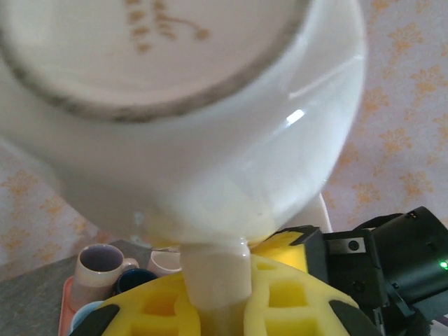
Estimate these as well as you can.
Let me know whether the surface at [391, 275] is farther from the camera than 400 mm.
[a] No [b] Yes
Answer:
[a]
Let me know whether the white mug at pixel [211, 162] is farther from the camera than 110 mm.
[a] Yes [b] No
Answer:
[b]
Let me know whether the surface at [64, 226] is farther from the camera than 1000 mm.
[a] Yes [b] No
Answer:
[b]
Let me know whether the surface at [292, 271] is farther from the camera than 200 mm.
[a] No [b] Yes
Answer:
[a]
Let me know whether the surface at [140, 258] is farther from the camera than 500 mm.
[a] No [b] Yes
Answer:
[b]
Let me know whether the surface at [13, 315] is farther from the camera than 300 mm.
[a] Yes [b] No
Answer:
[a]
